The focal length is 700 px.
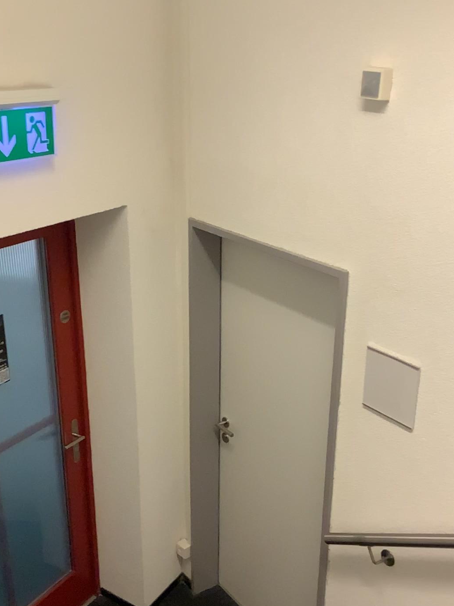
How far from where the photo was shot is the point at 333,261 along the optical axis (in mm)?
2344

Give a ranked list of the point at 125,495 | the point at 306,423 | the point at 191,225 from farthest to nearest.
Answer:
the point at 125,495 → the point at 191,225 → the point at 306,423

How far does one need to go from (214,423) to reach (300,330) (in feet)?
2.99

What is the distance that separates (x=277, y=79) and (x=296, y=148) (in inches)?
9.7

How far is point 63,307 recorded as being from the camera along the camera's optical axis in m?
3.11

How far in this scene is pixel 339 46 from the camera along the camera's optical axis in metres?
2.15

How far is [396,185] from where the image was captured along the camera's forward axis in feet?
6.81

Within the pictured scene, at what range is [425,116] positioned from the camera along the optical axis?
194cm

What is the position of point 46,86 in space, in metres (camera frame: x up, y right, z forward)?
(0.71, -0.60, 2.33)

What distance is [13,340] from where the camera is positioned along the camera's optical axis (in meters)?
3.32

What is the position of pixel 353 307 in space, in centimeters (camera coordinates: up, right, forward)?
(-2, 42, 231)

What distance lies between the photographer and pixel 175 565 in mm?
3713

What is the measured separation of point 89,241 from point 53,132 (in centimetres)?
70

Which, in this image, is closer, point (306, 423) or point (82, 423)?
point (306, 423)

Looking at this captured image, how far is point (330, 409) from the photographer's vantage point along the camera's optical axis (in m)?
2.67

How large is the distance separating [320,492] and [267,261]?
3.14 ft

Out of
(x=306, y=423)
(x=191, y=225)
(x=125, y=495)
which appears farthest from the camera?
(x=125, y=495)

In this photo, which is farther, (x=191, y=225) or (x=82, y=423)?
(x=82, y=423)

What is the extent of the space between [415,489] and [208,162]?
147 centimetres

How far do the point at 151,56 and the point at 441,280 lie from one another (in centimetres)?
152

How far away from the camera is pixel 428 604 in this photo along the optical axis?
7.47 feet

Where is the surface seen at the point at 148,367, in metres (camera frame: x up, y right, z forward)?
(-0.29, -0.35, 3.16)

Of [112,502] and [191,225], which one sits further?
[112,502]
